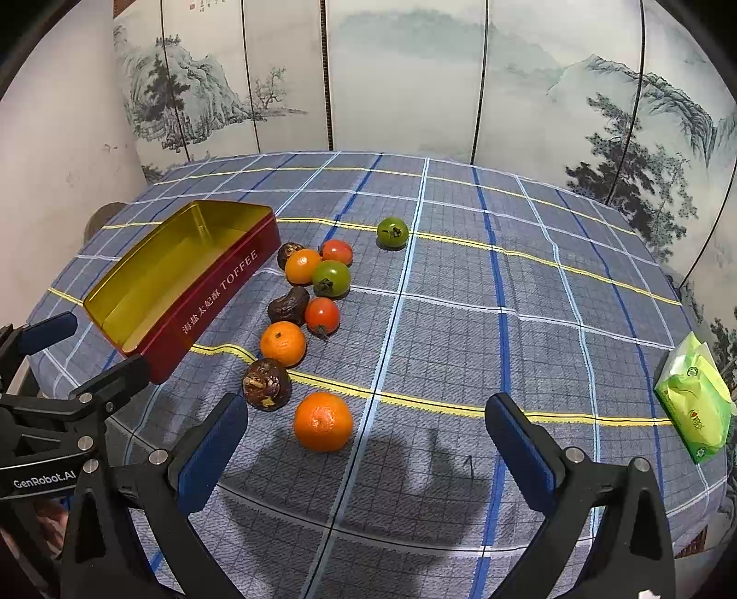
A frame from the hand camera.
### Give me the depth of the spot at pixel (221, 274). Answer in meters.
about 0.26 m

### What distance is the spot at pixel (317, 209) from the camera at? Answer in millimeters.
about 401 mm

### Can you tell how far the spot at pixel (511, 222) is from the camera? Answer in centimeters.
about 38 cm

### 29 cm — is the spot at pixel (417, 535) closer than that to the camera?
yes

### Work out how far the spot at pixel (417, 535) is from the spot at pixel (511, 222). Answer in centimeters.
about 42 cm

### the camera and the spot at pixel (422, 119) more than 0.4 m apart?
yes

